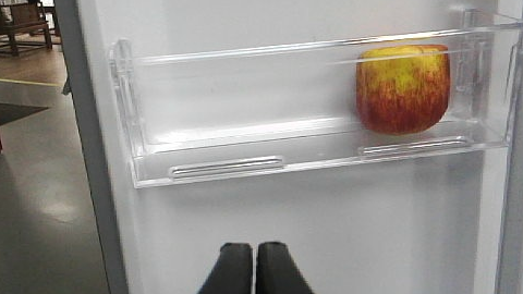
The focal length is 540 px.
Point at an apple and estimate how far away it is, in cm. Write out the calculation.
Pixel: (402, 85)
Endpoints: (356, 89), (449, 89)
Size in the image = 449 - 356 = 93 px
Real size ≈ 6.3 cm
Distance from the camera = focal length * real size / size in the image = 540 * 6.3 / 93 = 36.6 cm
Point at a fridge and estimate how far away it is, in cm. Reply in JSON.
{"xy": [218, 22], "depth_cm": 39.4}
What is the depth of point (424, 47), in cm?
38.5
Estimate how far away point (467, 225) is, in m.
0.476
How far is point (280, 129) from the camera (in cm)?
42.6
